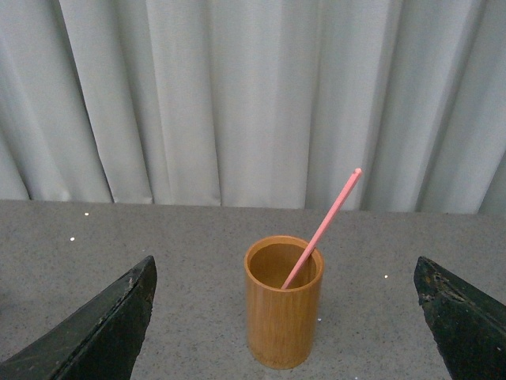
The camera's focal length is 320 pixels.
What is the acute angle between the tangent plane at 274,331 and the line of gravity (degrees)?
0°
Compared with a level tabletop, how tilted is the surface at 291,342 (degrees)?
89°
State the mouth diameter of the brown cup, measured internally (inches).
2.7 inches
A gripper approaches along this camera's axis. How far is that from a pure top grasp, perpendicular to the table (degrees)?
59°
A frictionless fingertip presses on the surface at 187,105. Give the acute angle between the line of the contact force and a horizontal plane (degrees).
2°
